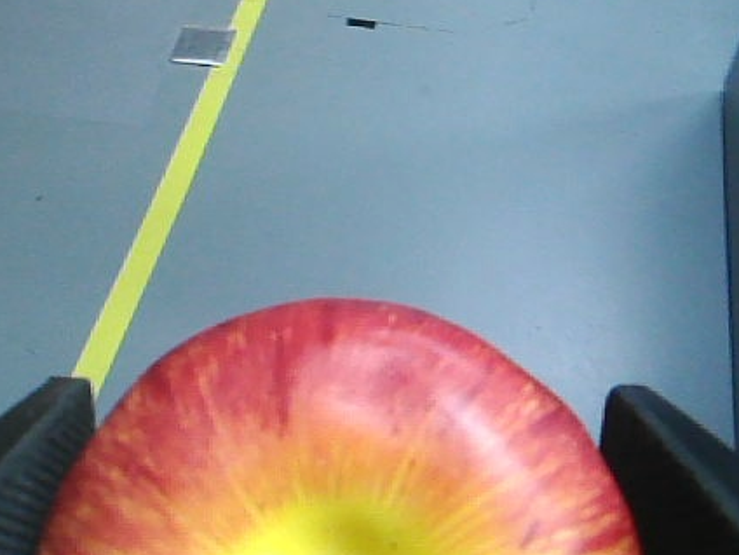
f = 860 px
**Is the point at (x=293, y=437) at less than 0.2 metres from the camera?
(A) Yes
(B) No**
(A)

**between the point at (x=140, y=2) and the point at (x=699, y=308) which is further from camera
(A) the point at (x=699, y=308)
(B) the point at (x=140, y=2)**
(B)

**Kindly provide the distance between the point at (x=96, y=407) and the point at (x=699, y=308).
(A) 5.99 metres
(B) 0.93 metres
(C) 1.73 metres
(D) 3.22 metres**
(B)

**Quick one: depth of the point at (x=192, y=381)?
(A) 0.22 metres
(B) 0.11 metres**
(B)

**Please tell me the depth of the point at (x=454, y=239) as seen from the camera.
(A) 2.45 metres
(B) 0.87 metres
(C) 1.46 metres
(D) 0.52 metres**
(C)

